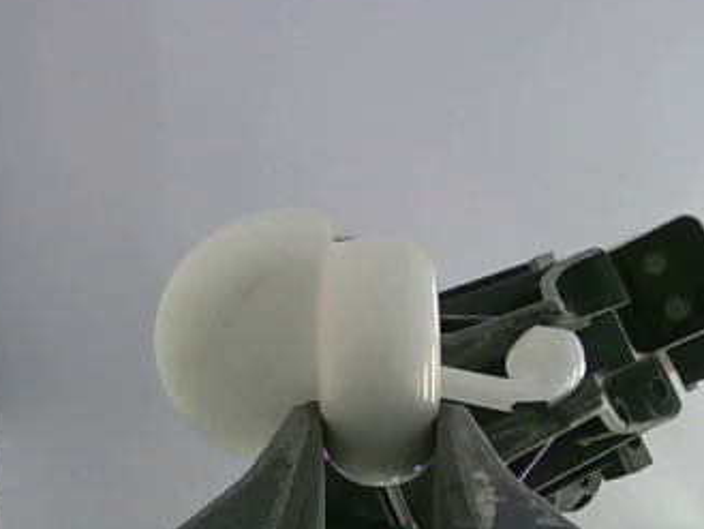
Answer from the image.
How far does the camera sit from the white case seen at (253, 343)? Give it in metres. around 0.143 metres
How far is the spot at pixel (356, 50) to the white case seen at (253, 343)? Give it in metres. around 0.629 metres
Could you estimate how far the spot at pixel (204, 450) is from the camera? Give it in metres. around 0.831 metres
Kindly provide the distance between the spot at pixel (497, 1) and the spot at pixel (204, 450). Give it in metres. around 0.510 metres
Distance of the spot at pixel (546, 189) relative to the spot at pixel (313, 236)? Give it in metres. around 0.711 metres
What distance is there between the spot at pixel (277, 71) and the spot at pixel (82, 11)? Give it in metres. around 0.161 metres
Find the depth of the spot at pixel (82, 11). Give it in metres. around 0.683 metres
